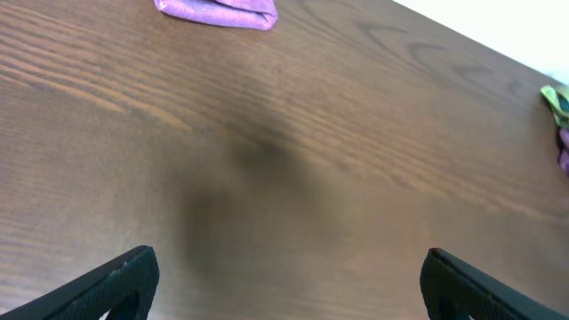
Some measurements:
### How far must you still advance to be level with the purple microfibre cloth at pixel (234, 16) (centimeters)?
30.2

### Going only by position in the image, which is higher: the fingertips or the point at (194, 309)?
the fingertips

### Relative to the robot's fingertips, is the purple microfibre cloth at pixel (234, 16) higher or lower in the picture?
higher

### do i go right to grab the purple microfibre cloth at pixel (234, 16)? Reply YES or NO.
NO

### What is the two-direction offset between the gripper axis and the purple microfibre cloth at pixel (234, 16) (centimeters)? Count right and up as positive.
-6.1, 7.6

